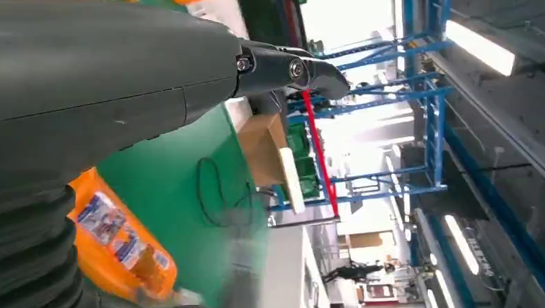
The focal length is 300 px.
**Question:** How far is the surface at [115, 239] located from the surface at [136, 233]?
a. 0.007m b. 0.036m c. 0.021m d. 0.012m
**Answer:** b

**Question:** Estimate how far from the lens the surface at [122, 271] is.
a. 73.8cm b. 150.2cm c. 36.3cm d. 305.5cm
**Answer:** c

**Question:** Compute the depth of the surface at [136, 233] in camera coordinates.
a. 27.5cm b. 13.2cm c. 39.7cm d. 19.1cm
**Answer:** c

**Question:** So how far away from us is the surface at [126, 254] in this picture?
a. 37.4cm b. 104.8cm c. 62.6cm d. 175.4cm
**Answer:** a

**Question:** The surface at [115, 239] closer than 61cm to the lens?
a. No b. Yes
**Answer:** b

